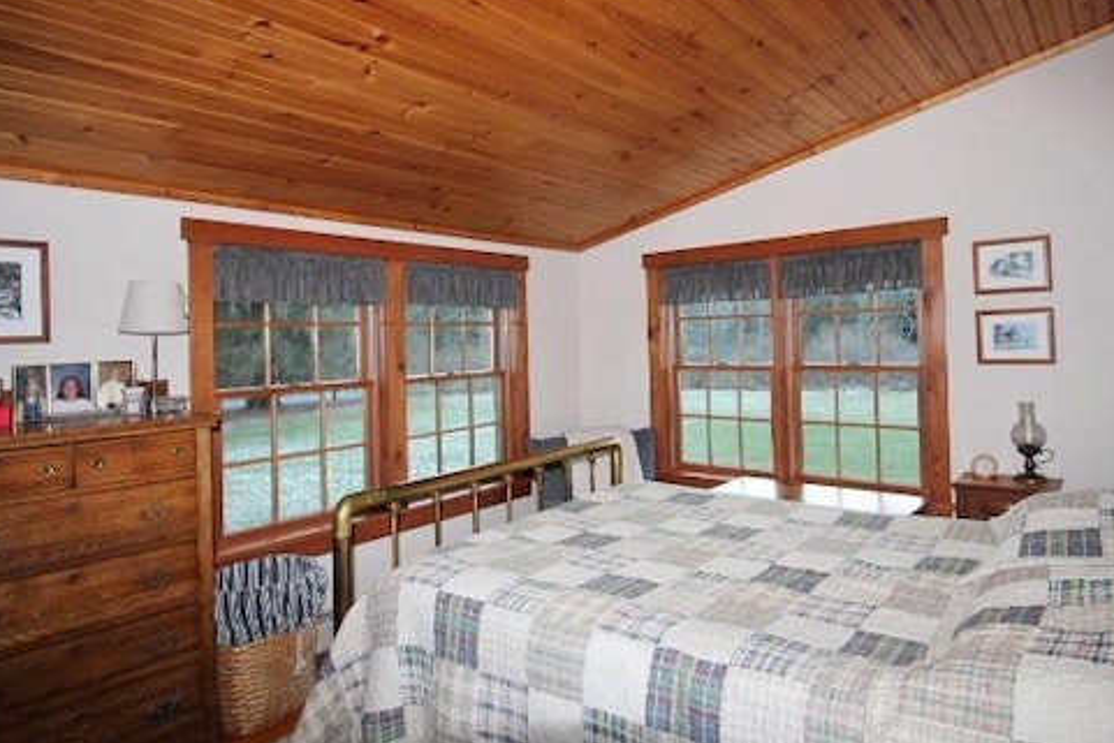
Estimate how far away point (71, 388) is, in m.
2.66
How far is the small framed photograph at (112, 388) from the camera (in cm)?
273.6
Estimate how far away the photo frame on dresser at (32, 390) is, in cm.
251.4
